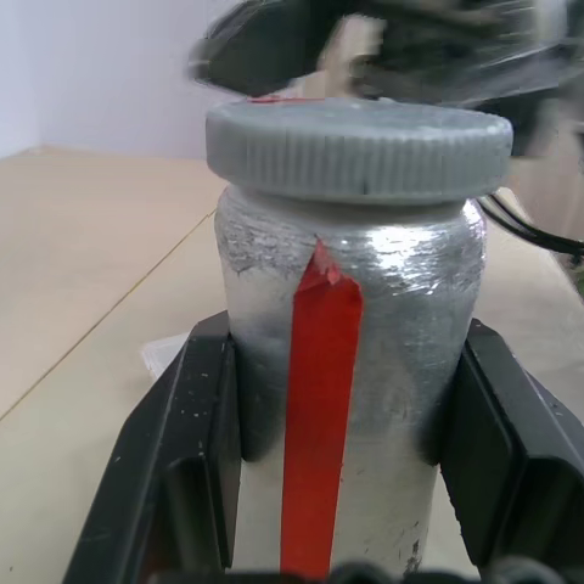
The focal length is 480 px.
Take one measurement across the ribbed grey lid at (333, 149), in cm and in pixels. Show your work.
Actual span ≈ 4.1 cm
Edges: (207, 143), (508, 159)
Apparent span = √((508 − 207)² + (159 − 143)²) = 301 px
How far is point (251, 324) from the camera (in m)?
0.07
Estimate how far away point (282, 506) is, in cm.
7.5
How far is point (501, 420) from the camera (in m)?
0.06
